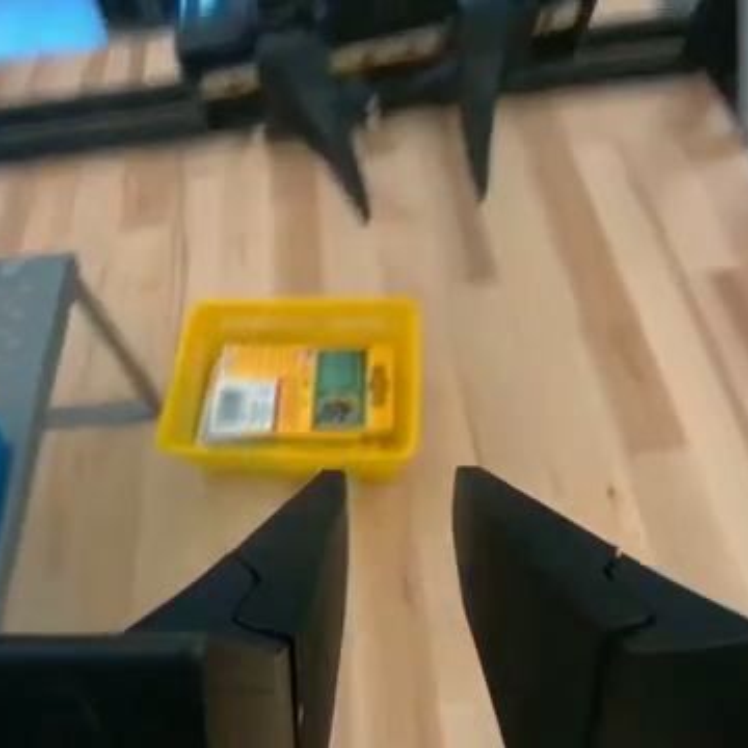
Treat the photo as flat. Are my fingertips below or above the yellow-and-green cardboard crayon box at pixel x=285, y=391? Below.
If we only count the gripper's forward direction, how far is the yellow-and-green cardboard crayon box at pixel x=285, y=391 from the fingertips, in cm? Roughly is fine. Approximately 31 centimetres.
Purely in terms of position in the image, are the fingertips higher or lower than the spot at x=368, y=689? Higher.
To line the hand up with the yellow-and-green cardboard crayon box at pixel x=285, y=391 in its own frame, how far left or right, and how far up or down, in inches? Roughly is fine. Left: 2 inches; down: 4 inches.
